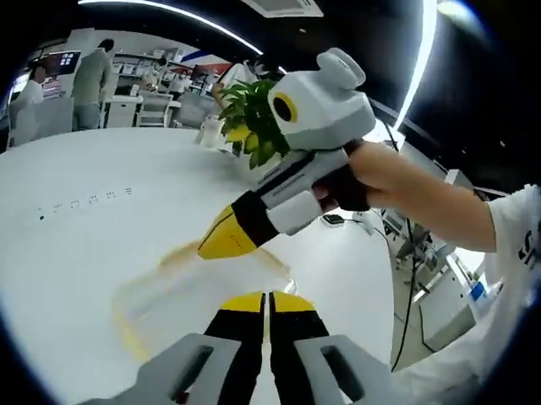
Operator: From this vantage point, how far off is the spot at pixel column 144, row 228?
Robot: 9.3 inches
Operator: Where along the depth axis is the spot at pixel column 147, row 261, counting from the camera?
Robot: 7.7 inches
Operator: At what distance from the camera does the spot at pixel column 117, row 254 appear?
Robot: 6.9 inches
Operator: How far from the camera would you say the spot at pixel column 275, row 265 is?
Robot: 12.0 inches
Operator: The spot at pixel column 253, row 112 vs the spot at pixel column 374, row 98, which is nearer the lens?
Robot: the spot at pixel column 253, row 112
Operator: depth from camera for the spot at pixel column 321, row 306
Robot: 10.2 inches
